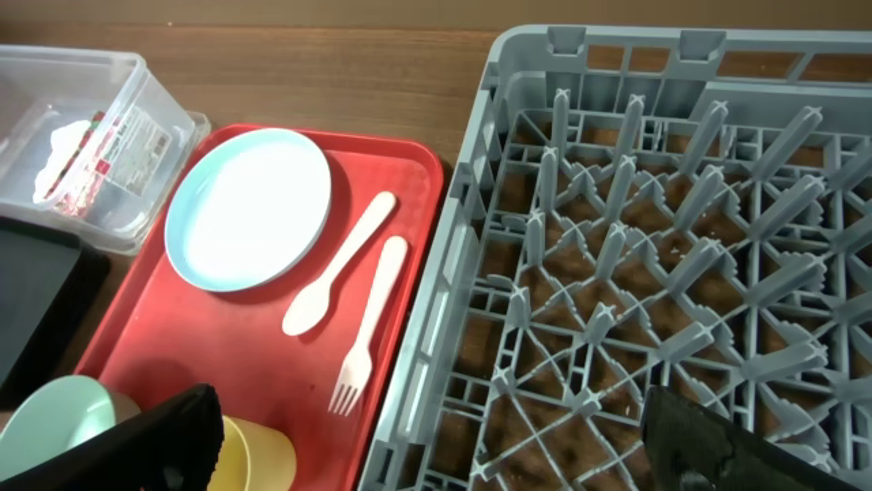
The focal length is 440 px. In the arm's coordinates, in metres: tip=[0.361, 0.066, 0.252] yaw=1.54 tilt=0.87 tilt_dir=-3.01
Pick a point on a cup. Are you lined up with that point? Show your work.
Cup: at (255, 468)
Spot straight below the gripper: (496, 434)
Offset right in the picture ≈ -0.151 m
Offset up in the picture ≈ -0.023 m
Picture right, in the arm's axes = (cos(yaw), sin(yaw)) = (cos(1.54), sin(1.54)) = (0.031, 1.000)
Picture up, in the arm's axes = (-sin(yaw), cos(yaw)) = (-1.000, 0.031)
Move = offset right × picture right + offset up × picture up = -0.151 × (0.031, 1.000) + (-0.023) × (-1.000, 0.031) = (0.018, -0.152) m
Goal = tip + move = (0.361, 0.066) + (0.018, -0.152) = (0.379, -0.086) m
Length of the move = √(0.018² + (-0.152)²) = 0.153 m
Lined up (within 0.02 m)? 0.153 ≥ 0.02, so no
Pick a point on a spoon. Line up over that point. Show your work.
Spoon: at (309, 306)
Spot straight below the gripper: (496, 434)
Offset right in the picture ≈ -0.156 m
Offset up in the picture ≈ 0.102 m
Picture right, in the arm's axes = (cos(yaw), sin(yaw)) = (cos(1.54), sin(1.54)) = (0.031, 1.000)
Picture up, in the arm's axes = (-sin(yaw), cos(yaw)) = (-1.000, 0.031)
Move = offset right × picture right + offset up × picture up = -0.156 × (0.031, 1.000) + 0.102 × (-1.000, 0.031) = (-0.107, -0.153) m
Goal = tip + move = (0.361, 0.066) + (-0.107, -0.153) = (0.254, -0.087) m
Length of the move = √((-0.107)² + (-0.153)²) = 0.187 m
Lined up before moving (within 0.02 m)? 0.187 ≥ 0.02, so no
